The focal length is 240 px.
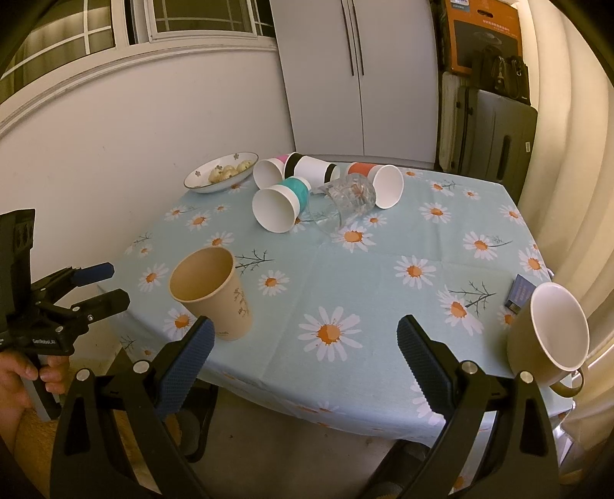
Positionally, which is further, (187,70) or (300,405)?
(187,70)

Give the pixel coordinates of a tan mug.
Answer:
[549,338]

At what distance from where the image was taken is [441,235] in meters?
0.307

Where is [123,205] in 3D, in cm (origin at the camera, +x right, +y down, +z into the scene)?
(-59.3, -16.4, 59.4)

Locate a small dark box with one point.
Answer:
[522,295]

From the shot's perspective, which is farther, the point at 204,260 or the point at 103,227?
the point at 103,227

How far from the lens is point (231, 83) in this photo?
90.0 centimetres

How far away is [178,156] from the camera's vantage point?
0.769 m

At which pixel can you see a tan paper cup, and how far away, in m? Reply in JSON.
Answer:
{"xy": [214, 293], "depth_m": 0.178}

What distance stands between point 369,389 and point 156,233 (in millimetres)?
486

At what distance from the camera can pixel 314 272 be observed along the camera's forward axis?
0.294 metres

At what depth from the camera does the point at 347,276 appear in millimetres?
281

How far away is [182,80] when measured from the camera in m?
0.647

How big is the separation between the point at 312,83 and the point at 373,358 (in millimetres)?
1580

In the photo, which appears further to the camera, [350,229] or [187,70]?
[187,70]

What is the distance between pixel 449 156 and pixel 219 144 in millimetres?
1225

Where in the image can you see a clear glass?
[347,200]

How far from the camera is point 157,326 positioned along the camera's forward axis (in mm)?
260

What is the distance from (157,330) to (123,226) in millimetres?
572

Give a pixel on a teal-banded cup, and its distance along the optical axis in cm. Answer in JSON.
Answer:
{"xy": [279, 205], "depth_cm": 33.9}

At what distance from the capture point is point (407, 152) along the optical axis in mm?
1343

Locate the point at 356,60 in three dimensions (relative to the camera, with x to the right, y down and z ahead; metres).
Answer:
(0.314, -1.167, 1.030)
